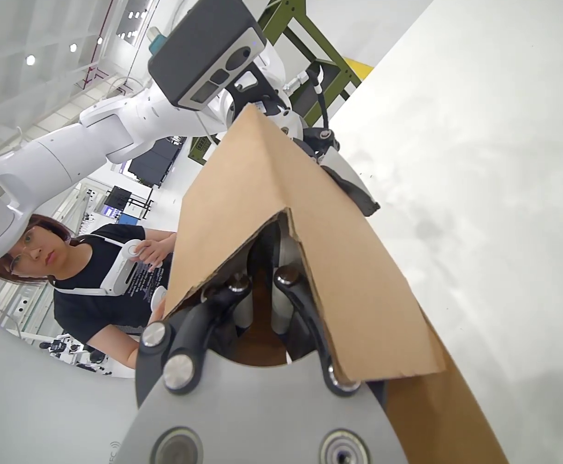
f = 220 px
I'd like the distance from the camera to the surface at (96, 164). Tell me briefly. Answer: The surface at (96, 164) has a depth from the camera of 0.348 meters.
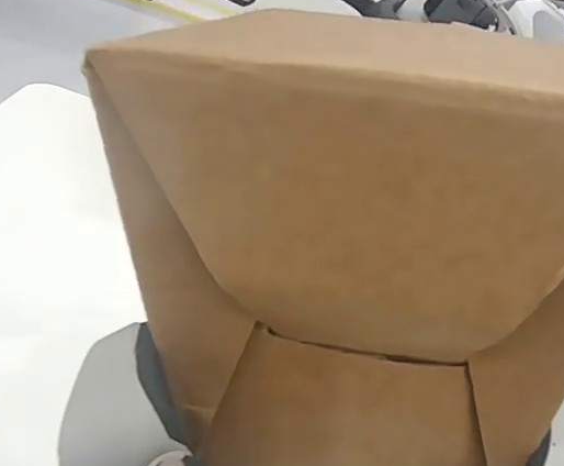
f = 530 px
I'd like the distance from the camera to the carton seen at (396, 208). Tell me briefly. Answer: The carton seen at (396, 208) has a depth from the camera of 0.075 meters.
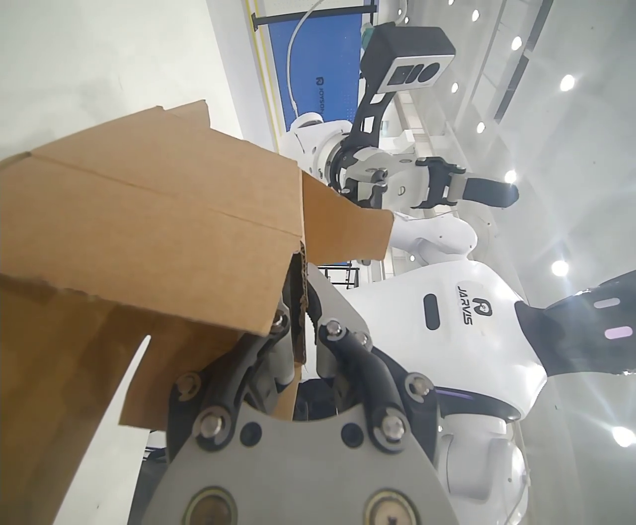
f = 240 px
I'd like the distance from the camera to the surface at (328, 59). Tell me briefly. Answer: The surface at (328, 59) has a depth from the camera of 2.404 meters.
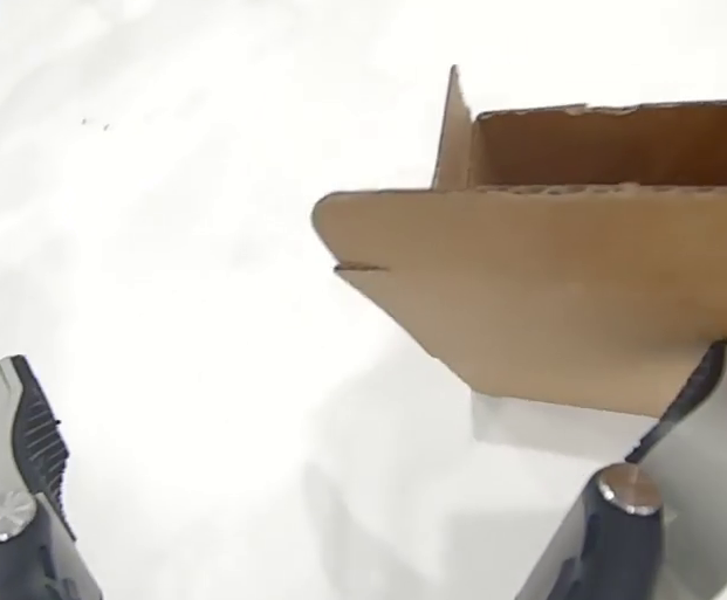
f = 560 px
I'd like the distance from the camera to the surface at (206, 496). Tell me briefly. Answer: The surface at (206, 496) has a depth from the camera of 0.272 meters.
